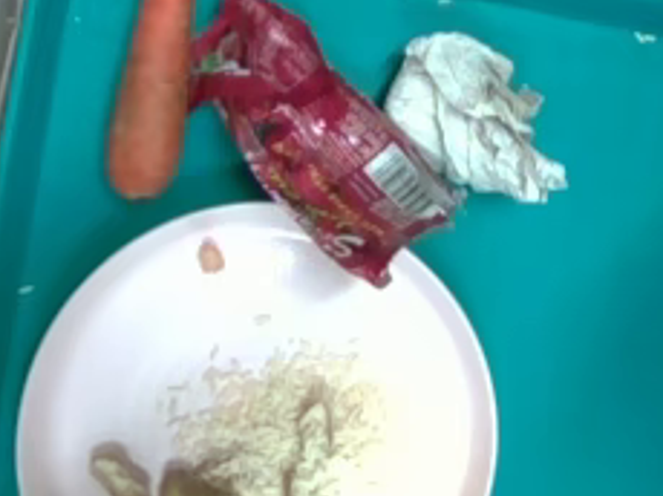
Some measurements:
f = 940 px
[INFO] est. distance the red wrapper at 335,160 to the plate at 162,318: 9.4 cm
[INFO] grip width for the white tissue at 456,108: 4.4 cm
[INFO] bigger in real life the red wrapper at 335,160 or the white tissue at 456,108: the red wrapper
